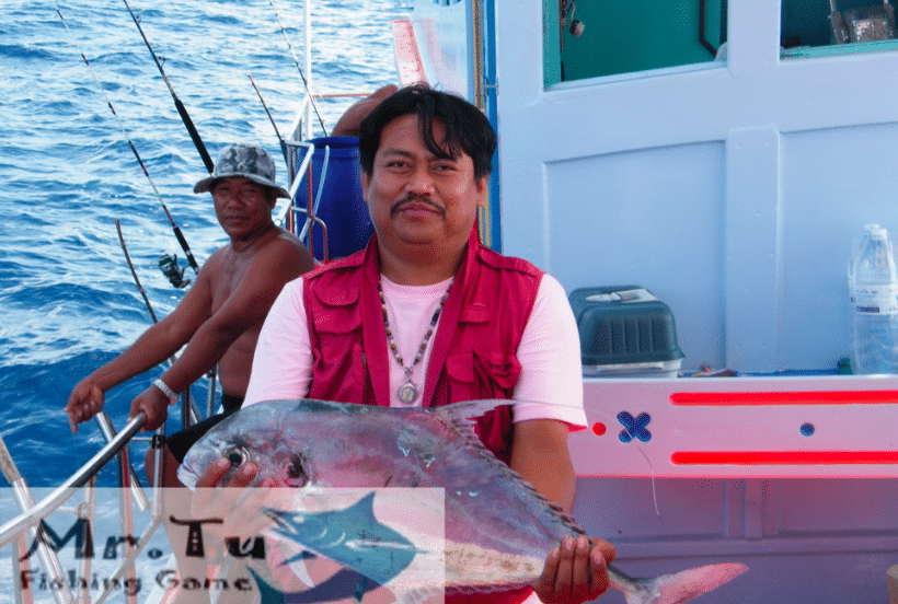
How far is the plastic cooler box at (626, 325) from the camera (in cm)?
268.8
